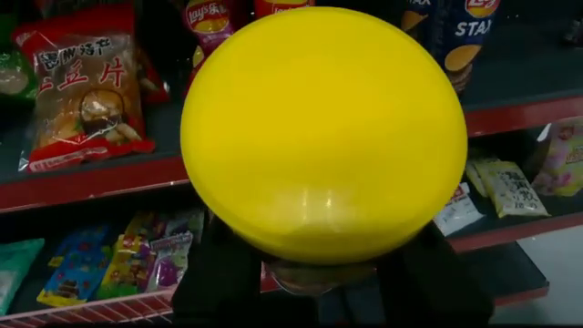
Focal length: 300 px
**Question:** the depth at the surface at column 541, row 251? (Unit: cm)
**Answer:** About 128.5 cm.

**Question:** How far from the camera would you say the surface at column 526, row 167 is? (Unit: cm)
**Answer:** About 91.9 cm.

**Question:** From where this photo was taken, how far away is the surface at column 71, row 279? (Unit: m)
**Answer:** About 0.732 m.

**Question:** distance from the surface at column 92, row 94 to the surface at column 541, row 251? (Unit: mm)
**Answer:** About 1666 mm.

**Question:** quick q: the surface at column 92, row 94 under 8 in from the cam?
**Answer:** No.

